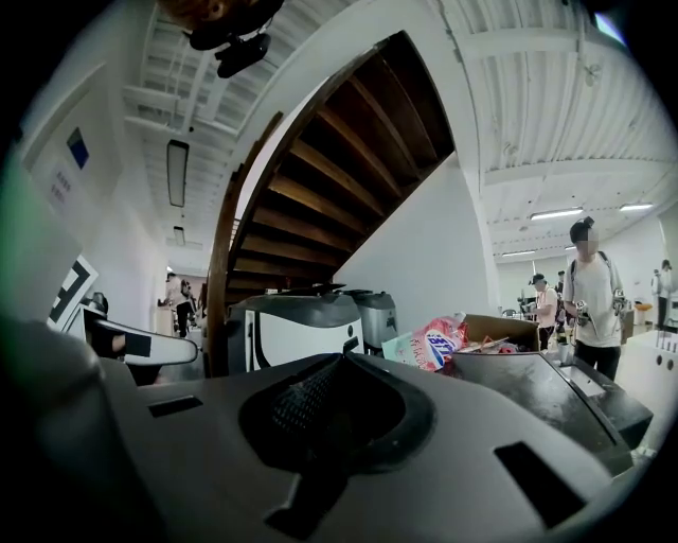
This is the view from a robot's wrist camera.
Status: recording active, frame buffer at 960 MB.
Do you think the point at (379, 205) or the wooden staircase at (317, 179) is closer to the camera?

wooden staircase at (317, 179)

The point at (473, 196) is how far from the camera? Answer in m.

1.34

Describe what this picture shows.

A fisheye view of a white-walled indoor space with a wooden staircase overhead, grey and black equipment in front, an open box with a colourful packet by it, and several people in the background.

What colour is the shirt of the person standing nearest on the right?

White or light grey.

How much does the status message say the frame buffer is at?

The frame buffer is at 960 MB.

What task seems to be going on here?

It isn't clear from this view, though a person on the right seems to be holding devices in both hands.

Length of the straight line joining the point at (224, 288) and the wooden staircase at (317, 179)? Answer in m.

1.34

